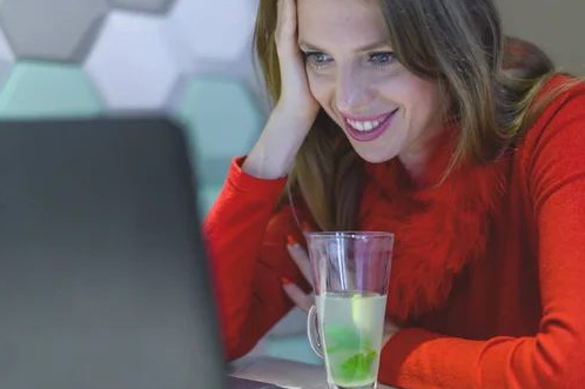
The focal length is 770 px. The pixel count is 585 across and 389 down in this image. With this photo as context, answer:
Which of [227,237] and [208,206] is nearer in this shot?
[227,237]

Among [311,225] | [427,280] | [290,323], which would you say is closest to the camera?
[427,280]

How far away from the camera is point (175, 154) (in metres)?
0.45

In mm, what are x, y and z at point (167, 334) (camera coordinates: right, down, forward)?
(-72, 80, 448)

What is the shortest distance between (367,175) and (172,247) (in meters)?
0.88

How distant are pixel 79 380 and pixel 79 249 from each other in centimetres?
7

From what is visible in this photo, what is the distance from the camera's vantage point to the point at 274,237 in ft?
4.32

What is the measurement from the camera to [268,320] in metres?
1.31

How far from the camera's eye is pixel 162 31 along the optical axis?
1.42 meters

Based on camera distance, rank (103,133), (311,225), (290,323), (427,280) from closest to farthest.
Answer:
(103,133), (427,280), (311,225), (290,323)

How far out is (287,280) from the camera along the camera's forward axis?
1.30m

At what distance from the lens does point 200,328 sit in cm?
45

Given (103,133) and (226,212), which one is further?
(226,212)

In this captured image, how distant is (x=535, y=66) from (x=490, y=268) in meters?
0.31

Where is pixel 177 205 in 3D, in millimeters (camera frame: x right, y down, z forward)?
(-66, 6, 447)

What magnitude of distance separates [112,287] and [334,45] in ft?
2.18

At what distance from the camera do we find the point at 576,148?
932 millimetres

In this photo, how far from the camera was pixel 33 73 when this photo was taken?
1.26 m

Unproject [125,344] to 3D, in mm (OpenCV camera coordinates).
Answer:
(-96, 87, 450)

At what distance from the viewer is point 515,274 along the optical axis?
1081 millimetres

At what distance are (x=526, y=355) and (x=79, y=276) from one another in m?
0.54

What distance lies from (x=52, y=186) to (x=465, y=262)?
0.74 metres

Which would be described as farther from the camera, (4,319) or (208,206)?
(208,206)
